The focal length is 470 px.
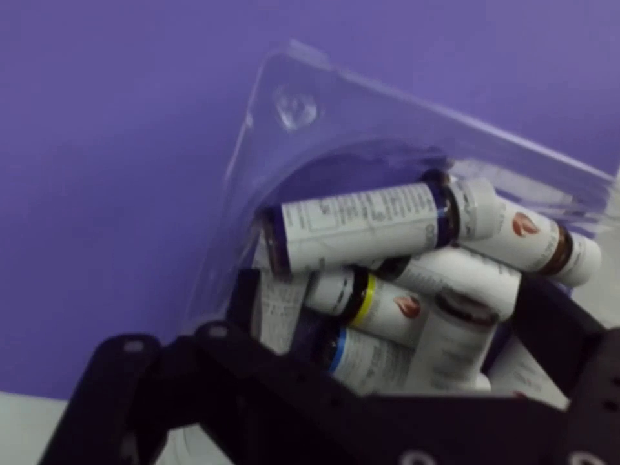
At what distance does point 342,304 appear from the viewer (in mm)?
190

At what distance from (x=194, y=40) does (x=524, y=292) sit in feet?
0.480

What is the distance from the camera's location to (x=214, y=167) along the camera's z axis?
0.190 m

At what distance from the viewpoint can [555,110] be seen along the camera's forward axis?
7.74 inches

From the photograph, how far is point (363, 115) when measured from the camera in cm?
19.0

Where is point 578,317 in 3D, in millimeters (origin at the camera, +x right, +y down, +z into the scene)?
(72, 23, 129)

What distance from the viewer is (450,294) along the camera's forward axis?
18.4cm

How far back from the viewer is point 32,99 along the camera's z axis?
0.578 ft

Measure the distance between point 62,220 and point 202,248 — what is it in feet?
0.186

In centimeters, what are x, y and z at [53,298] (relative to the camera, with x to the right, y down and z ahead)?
(-10.9, 2.8, 20.0)

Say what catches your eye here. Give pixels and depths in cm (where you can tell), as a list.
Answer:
- bottle (447,349): 18.1 cm
- clear plastic container (467,130)

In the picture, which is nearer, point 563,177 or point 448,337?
point 448,337

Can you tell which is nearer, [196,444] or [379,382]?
[379,382]

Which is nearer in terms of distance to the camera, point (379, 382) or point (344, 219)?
point (344, 219)

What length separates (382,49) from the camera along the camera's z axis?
0.183 meters

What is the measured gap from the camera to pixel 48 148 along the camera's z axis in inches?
7.16

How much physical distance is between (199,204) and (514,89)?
136 millimetres

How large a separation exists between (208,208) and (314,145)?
0.165 feet
